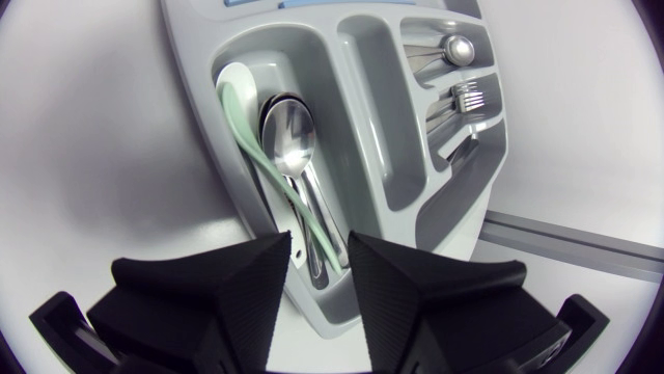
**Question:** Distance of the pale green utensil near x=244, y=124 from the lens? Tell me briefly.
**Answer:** About 110 mm from the camera.

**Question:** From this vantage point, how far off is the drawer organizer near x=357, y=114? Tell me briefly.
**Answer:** Roughly 121 mm from the viewpoint.

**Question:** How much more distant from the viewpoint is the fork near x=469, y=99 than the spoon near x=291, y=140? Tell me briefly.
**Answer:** The fork near x=469, y=99 sits 137 mm further back.

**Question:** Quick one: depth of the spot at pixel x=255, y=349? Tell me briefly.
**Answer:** It's about 66 mm away.

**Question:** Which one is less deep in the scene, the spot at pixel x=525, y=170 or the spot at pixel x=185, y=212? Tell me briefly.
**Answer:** That's the spot at pixel x=185, y=212.

